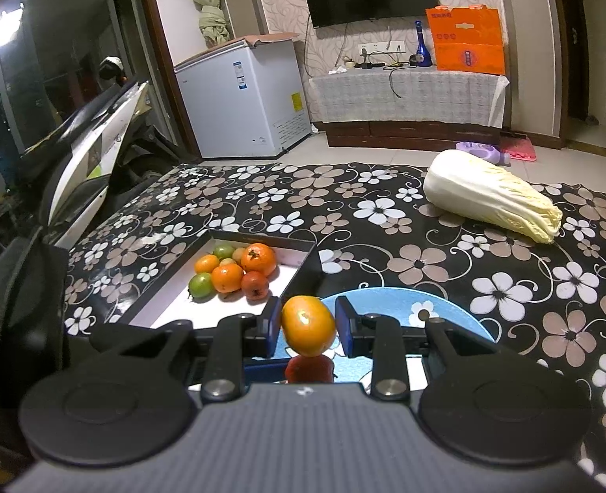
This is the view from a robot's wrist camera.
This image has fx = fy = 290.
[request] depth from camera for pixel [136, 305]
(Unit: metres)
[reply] 0.305 m
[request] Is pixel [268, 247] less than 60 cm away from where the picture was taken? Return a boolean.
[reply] true
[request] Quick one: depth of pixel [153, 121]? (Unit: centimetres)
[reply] 208.7 cm
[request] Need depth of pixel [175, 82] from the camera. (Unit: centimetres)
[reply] 190.6 cm
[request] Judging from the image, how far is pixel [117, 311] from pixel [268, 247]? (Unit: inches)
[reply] 9.9 in
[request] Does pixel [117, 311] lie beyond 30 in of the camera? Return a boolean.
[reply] false
